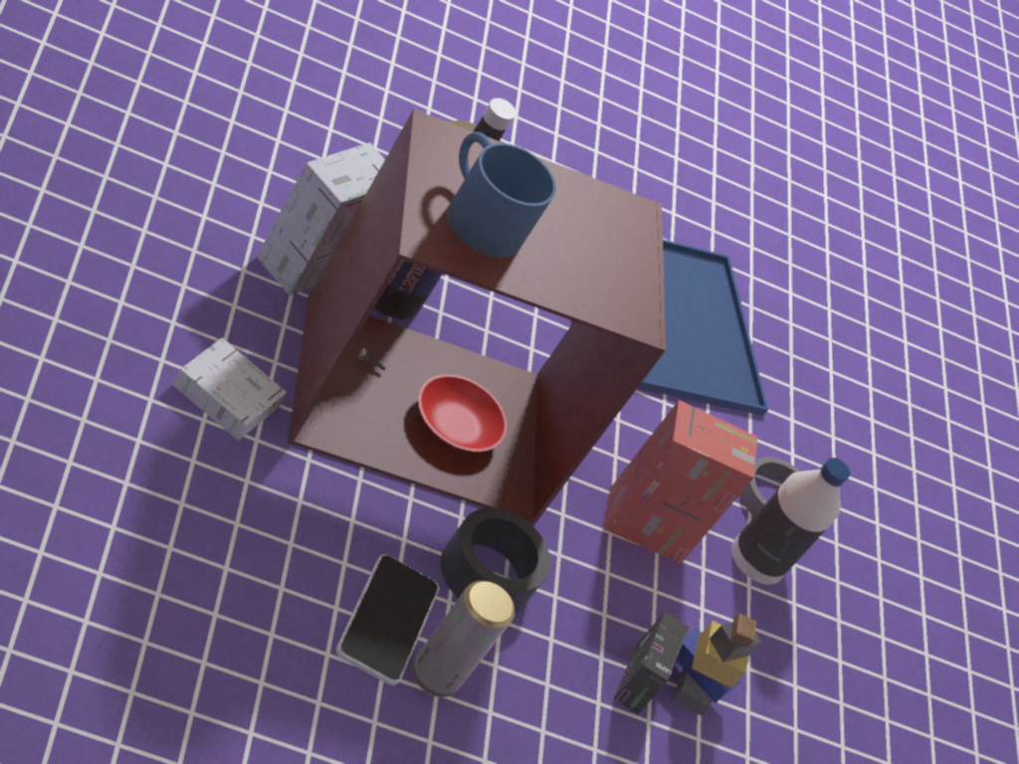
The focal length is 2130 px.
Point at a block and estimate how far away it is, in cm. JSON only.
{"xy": [730, 646], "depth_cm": 217.5}
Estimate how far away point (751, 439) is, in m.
2.30
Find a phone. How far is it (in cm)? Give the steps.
Pixel: (388, 620)
Edges: (356, 605), (419, 634)
Size in the image = √((419 - 356)² + (634 - 605)²) = 69 px
Physical size ≈ 7.0 cm
Distance from the camera = focal length · physical size / size in the image = 2130 · 7.0 / 69 = 216.1 cm
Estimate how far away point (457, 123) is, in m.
2.51
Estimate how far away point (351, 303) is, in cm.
215.2
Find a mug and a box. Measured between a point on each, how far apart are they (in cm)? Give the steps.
Mug: at (499, 197), depth ≈ 203.3 cm
Box: at (229, 388), depth ≈ 219.9 cm
Gap in the image plane ≈ 33.3 cm
Depth gap = 219.9 - 203.3 = 16.6 cm
Straight-line distance = √(gap in the image plane² + depth gap²) = √(33.3² + 16.6²) = 37.2 cm
